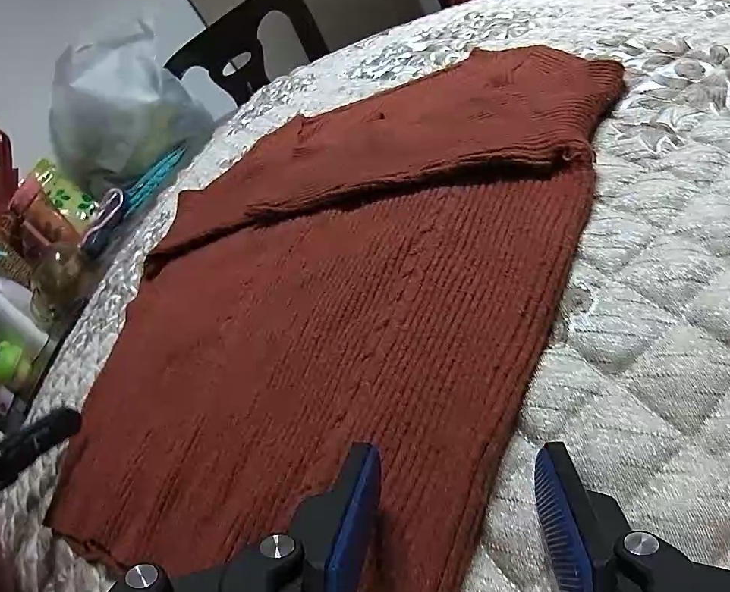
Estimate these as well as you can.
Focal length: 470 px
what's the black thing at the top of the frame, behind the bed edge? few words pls a black plastic chair
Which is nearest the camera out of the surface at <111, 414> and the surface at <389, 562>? the surface at <389, 562>
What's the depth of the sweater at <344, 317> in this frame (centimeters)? approx. 19.5 cm
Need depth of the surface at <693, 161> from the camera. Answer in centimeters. approx. 16.0 cm
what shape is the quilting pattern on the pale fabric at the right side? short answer diamond-shaped
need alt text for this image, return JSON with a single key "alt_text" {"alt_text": "Rust-red ribbed knit garment laid on a pale quilted surface, with gripper fingers in the foreground and household clutter at the left"}
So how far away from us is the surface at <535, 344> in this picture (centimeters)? approx. 14.1 cm
